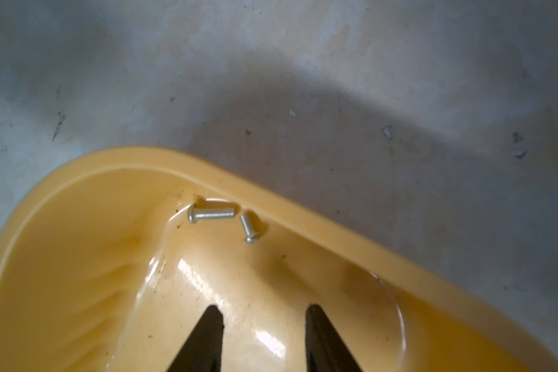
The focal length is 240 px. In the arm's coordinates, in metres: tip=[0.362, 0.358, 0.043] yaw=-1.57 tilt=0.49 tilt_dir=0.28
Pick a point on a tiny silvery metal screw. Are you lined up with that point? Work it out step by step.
Tiny silvery metal screw: at (228, 211)
Going straight down, the gripper lands at: (266, 292)
Gap right in the image ≈ -0.019 m
Gap up in the image ≈ 0.038 m
Image right, in the arm's axes = (cos(yaw), sin(yaw)) = (cos(-1.57), sin(-1.57)) = (0.001, -1.000)
Image up, in the arm's axes = (-sin(yaw), cos(yaw)) = (1.000, 0.001)
Move = gap right * image right + gap up * image up = -0.019 * (0.001, -1.000) + 0.038 * (1.000, 0.001) = (0.038, 0.019) m
New position = tip + move = (0.362, 0.358) + (0.038, 0.019) = (0.400, 0.377) m
Distance to move = sqrt(0.038^2 + 0.019^2) = 0.042 m
Lined up (within 0.02 m)? 0.042 >= 0.02, so no
